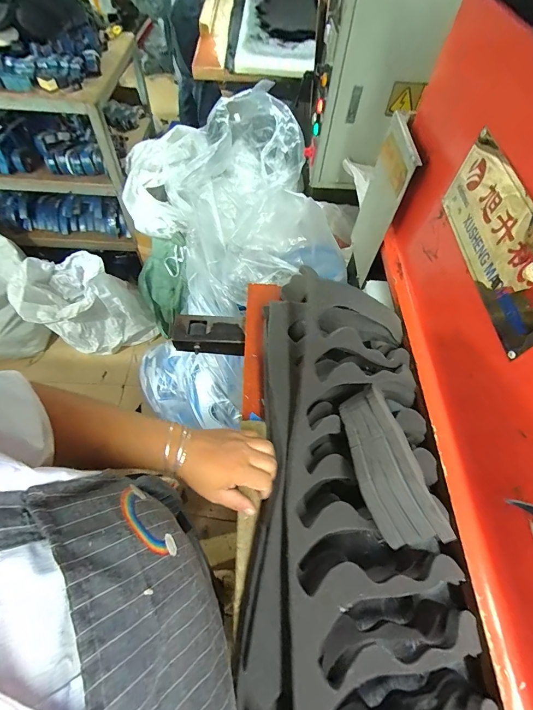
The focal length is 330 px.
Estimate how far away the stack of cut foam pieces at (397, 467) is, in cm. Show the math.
Opposite edges: (348, 398), (426, 544)
Real size ≈ 20.1 cm
Size in pixels = sqrt((426 - 348)^2 + (544 - 398)^2) = 166 px
Depth = focal length * real size / size in pixels = 330 * 20.1 / 166 = 40.0 cm
